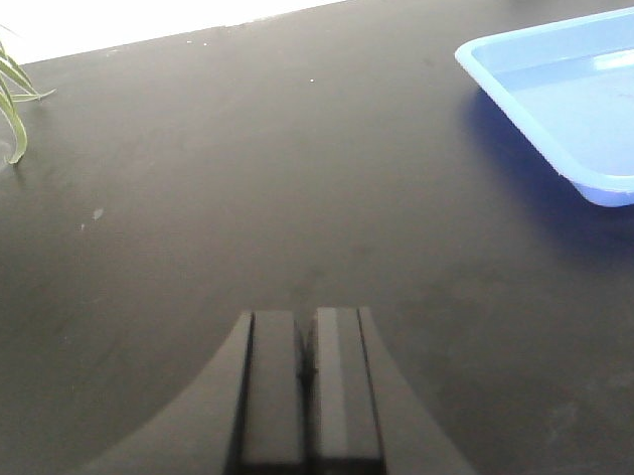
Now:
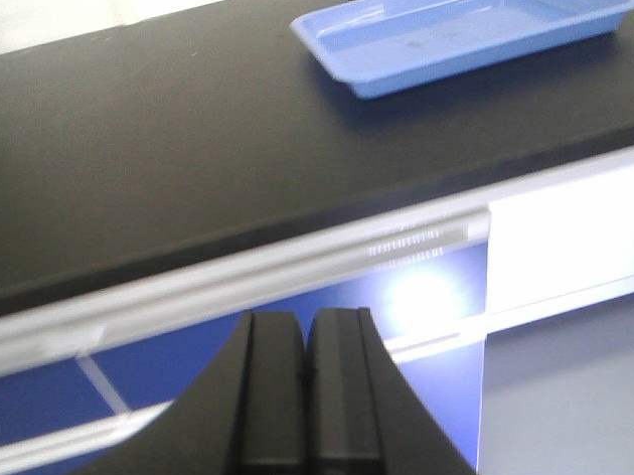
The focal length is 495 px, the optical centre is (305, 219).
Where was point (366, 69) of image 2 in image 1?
[584, 143]
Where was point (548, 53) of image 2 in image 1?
out of view
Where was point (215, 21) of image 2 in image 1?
[336, 31]
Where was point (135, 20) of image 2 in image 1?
[237, 20]
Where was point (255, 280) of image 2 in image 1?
out of view
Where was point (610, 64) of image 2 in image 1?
out of view
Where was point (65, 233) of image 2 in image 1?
[124, 415]
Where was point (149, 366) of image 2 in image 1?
out of view
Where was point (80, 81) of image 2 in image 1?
[168, 105]
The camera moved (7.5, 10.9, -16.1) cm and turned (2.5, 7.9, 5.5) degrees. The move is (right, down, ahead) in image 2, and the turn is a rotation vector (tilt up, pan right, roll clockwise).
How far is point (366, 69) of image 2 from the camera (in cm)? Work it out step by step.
Same point in image 1: (584, 143)
Lens distortion: small
Without the rotation = (584, 143) rotated by (-2.5, -7.9, -5.5) degrees = (492, 148)
Parallax in x = 492 − 366 = 126 px
Pixels from centre = 492 − 305 = 187 px
Depth = (focal length × move right − pixels from centre × move ahead) / parallax = (495 × 7.5 − 187 × (-16.1)) / 126 = (3712.5 − (-3010.7)) / 126 = 6723.2 / 126 = 53.4 cm
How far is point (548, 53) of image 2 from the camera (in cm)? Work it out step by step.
Same point in image 1: out of view, so can't triangulate
Depth by eye ≈ 49.3 cm
